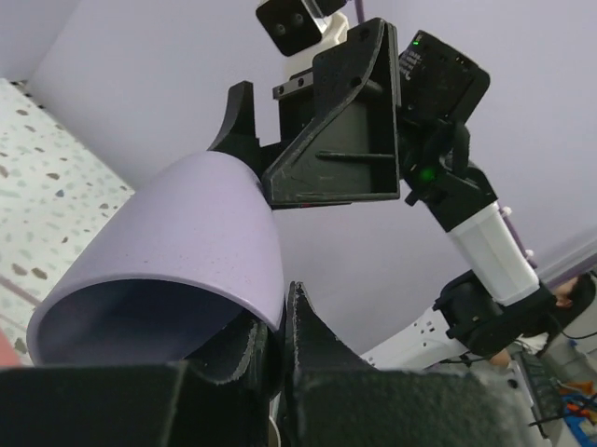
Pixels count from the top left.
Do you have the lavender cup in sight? yes
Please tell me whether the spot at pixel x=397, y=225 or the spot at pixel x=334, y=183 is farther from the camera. the spot at pixel x=397, y=225
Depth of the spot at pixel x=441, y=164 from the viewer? 30.9 cm
